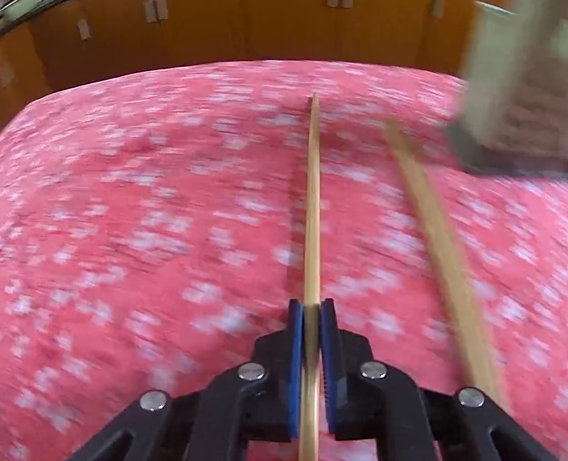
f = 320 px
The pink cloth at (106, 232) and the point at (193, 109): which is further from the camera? the point at (193, 109)
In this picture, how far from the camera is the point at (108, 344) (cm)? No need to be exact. 12 cm
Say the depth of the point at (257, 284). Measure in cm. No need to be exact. 14 cm
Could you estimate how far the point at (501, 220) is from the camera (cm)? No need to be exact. 15 cm
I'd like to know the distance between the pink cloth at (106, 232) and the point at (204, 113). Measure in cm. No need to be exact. 12 cm
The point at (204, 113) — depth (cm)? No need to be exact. 22 cm
